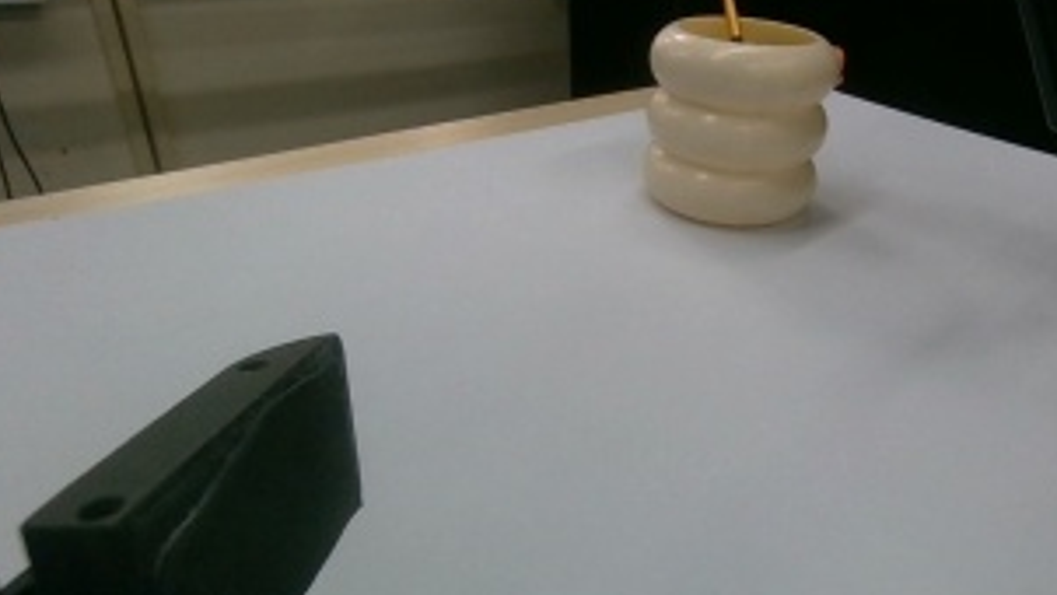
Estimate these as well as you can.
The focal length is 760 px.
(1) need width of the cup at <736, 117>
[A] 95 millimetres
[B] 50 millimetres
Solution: A
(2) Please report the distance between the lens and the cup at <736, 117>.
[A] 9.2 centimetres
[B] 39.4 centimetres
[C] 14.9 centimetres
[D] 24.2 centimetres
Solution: B
